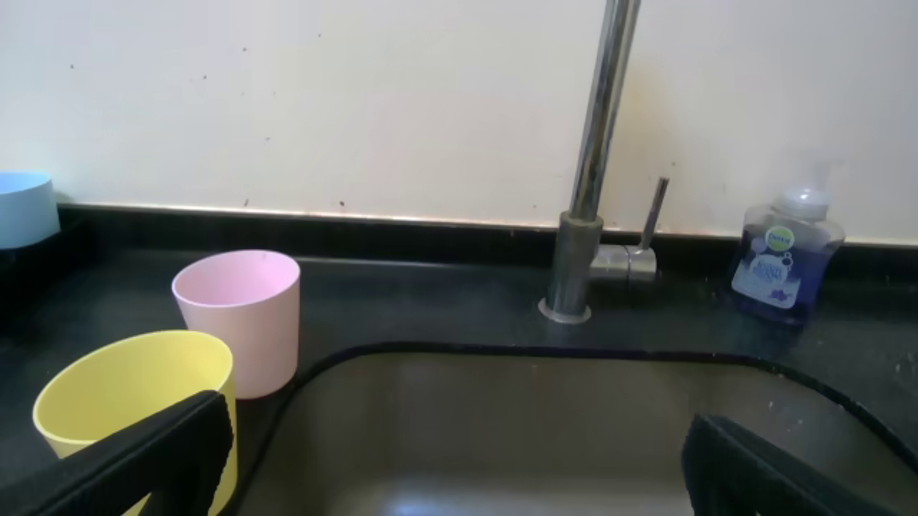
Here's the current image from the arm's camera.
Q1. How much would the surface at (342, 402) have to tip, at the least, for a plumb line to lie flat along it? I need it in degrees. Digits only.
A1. 3

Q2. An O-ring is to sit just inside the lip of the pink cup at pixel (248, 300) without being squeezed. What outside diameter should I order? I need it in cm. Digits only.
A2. 7

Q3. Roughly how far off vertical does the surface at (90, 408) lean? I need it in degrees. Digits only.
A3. 14

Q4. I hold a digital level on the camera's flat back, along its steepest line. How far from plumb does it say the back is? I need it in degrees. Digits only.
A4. 27

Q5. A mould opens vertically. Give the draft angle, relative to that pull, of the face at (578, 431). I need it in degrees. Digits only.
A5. 3

